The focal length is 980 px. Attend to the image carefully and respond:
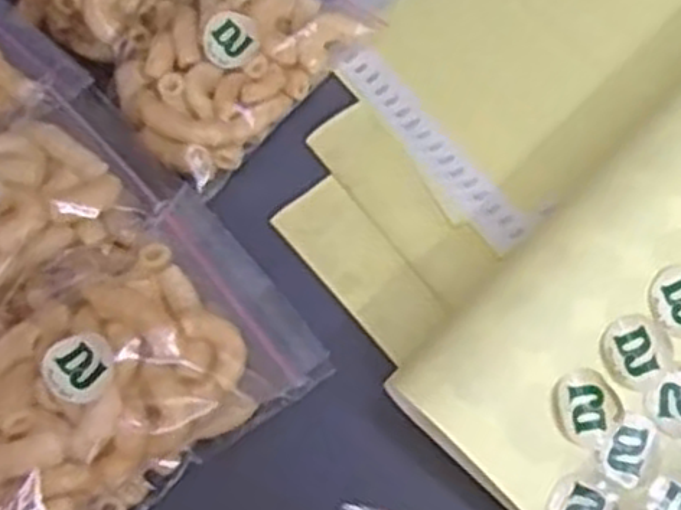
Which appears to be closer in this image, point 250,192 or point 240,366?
point 240,366

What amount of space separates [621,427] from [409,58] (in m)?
0.220

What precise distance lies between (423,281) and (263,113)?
0.116 m

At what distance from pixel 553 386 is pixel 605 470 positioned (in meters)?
0.038

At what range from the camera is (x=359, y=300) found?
0.448m

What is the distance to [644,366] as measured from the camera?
0.376 m

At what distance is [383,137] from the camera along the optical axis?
1.570 ft

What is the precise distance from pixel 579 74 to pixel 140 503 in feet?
0.926

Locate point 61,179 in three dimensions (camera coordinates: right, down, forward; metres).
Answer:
(-0.120, -0.033, 0.433)

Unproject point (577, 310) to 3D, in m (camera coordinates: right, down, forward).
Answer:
(0.093, 0.022, 0.378)

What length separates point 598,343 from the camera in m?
0.376

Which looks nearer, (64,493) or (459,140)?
(64,493)

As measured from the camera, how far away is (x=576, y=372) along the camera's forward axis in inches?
14.64

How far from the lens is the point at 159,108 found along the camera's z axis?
18.74 inches

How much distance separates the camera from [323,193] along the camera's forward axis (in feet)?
1.558

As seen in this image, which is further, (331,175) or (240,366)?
(331,175)

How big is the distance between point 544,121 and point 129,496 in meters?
0.252

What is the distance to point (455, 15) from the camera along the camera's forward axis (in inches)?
19.81

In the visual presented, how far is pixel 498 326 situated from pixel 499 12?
19.3 cm

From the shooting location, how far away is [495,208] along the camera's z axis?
1.467 feet

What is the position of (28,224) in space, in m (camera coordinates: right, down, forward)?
(-0.128, -0.013, 0.413)
